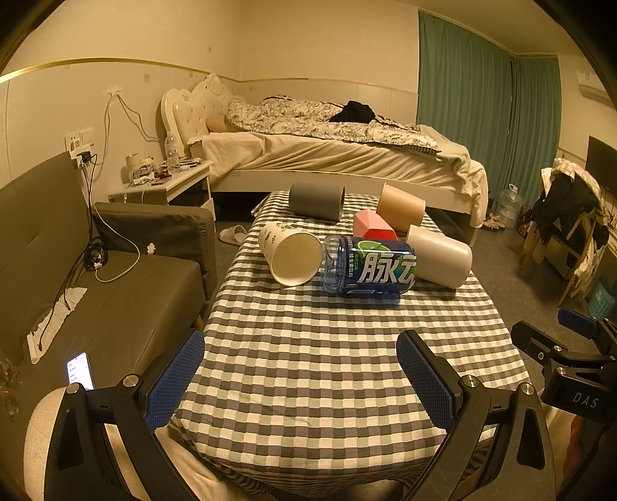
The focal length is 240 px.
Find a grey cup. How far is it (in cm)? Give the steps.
Position in the image: (316, 200)
Opposite edges: (314, 218), (318, 184)
Span in pixels = √((318 − 314)² + (218 − 184)²) = 34 px
Real span ≈ 6.6 cm
Depth = focal length × real span ÷ span in pixels = 240 × 6.6 ÷ 34 = 46.6 cm
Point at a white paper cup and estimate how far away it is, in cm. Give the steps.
Position in the image: (290, 254)
Opposite edges: (277, 281), (298, 229)
Span in pixels = √((298 − 277)² + (281 − 229)²) = 56 px
Real span ≈ 6.9 cm
Depth = focal length × real span ÷ span in pixels = 240 × 6.9 ÷ 56 = 29.6 cm
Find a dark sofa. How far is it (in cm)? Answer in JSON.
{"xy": [96, 289], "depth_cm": 53.5}
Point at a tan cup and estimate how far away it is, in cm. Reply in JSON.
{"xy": [401, 205], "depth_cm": 38.7}
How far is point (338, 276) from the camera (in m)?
0.26
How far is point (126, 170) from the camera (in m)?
0.92
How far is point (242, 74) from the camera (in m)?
2.04
